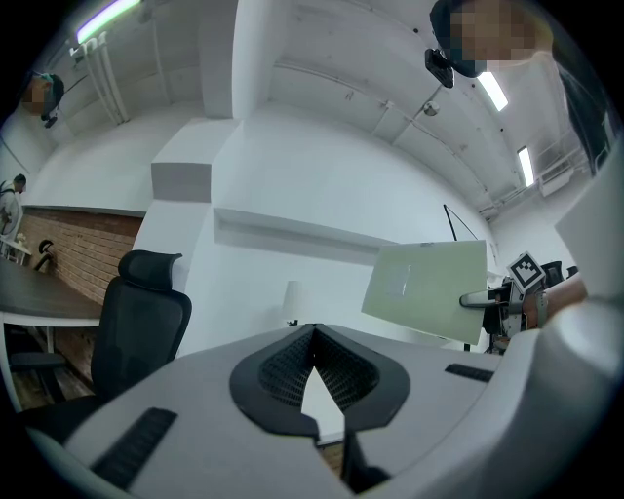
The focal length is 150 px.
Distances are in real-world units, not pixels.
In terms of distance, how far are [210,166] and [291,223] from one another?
1.799ft

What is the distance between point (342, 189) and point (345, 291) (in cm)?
73.9

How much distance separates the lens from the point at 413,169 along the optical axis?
1.652 metres

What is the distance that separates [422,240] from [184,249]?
1716mm

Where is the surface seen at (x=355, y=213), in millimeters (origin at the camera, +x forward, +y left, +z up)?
(993, -304, 244)

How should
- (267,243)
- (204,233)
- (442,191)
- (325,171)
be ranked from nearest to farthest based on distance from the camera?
(204,233)
(267,243)
(325,171)
(442,191)

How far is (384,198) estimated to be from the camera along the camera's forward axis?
116.9cm

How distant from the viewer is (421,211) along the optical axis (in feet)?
4.303

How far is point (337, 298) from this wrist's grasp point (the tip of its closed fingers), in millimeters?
862

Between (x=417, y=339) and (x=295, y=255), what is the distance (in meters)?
1.239

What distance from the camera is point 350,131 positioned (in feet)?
4.841

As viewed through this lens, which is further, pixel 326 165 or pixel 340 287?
pixel 326 165

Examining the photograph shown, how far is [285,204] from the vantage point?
85.6cm

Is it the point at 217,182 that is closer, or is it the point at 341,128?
the point at 217,182

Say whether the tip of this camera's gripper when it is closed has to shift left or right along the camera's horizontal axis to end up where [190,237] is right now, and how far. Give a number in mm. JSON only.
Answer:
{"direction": "left", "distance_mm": 610}

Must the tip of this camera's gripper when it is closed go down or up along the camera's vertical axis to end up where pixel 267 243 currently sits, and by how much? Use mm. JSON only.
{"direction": "up", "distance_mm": 88}

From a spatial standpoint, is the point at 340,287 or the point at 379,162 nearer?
the point at 340,287

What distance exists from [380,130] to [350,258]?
72.37 inches

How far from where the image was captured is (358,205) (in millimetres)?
1034

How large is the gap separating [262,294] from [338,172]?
3.500 ft

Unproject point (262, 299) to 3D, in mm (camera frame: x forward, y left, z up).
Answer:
(787, 279, -291)

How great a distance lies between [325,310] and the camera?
86.6cm

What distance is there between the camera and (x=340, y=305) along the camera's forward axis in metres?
0.904

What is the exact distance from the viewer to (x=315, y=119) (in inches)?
53.70

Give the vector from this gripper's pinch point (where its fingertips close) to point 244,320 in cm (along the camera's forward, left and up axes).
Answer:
(60.9, 37.9, -34.0)

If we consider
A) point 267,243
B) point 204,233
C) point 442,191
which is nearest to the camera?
point 204,233

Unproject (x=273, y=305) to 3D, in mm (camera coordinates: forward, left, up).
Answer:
(793, 219, -325)
